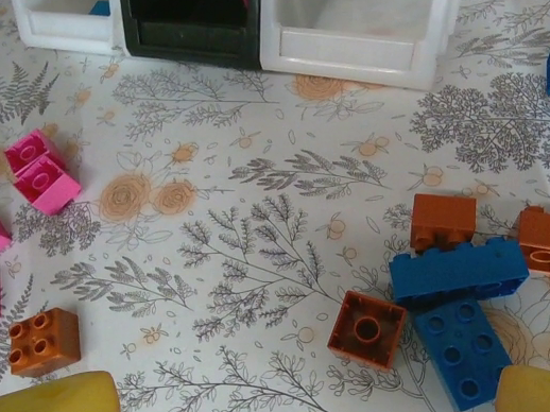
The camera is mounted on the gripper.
Which direction, right or left, gets the orange-brown brick near (46, 341) over to the blue brick near (486, 272)?
right
To land on the blue brick near (486, 272), should the orange-brown brick near (46, 341) move up or down on screen?
up
Is advancing the gripper 5cm enough to take its fingertips past the blue brick near (486, 272)? Return a boolean.
False
